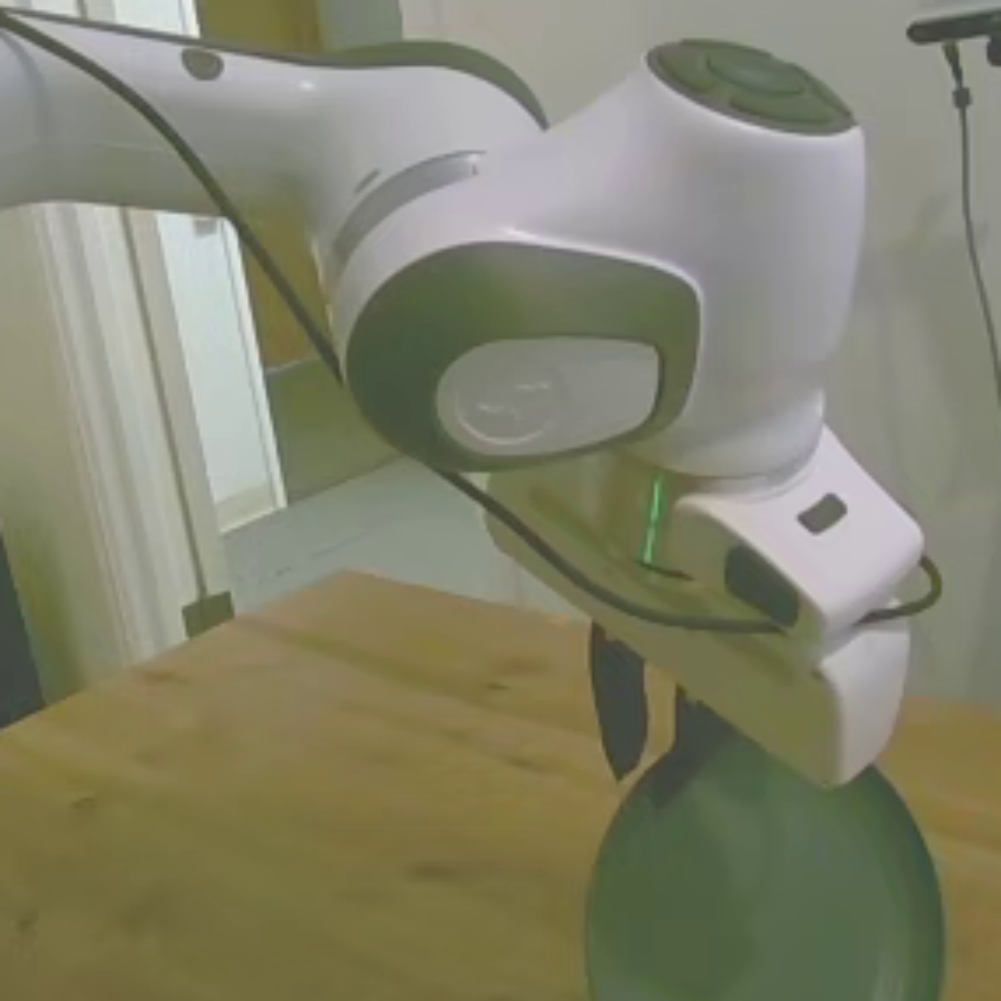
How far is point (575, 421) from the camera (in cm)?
42.7
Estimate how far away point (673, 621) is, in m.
0.547
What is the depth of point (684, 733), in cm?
58.5
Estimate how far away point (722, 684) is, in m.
0.540
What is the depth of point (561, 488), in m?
0.567
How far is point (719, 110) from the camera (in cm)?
40.7
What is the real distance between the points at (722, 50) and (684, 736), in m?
0.292
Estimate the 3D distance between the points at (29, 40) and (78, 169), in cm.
4.8
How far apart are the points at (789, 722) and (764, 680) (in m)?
0.018
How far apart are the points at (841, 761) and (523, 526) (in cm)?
17.0
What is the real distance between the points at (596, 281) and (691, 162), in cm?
4.5
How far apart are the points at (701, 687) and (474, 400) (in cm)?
19.5
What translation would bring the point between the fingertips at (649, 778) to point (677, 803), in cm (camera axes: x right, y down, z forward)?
1.1, 0.5, -2.3
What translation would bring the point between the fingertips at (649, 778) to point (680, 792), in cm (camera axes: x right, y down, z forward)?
1.1, -0.2, -3.2
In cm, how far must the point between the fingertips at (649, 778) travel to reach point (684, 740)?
6.0
